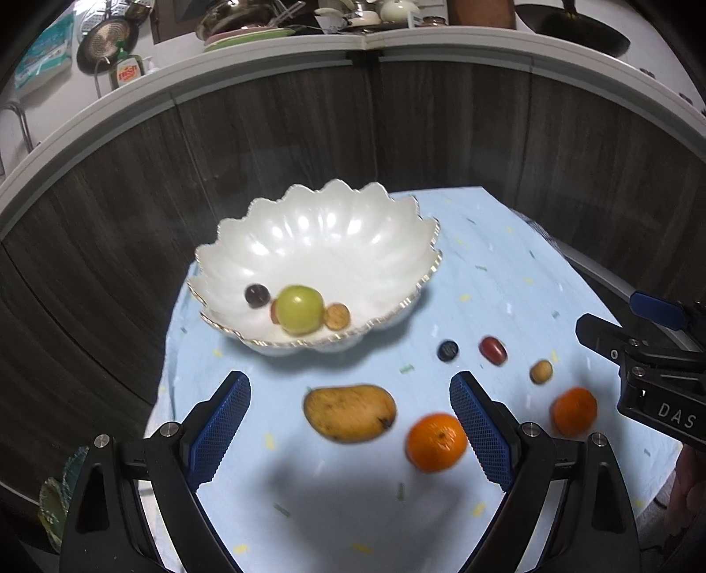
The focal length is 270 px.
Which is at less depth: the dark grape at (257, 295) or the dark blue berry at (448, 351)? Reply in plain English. The dark blue berry.
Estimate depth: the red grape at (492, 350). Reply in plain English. Approximately 229 millimetres.
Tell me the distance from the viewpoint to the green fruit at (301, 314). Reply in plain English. About 248 millimetres from the camera.
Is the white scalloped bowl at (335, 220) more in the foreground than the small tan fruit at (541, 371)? No
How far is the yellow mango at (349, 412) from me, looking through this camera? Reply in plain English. The depth is 189 millimetres.
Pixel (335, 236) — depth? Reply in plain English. Pixel (335, 236) sits about 381 millimetres away.
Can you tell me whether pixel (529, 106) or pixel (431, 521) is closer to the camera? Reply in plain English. It looks like pixel (431, 521) is nearer.
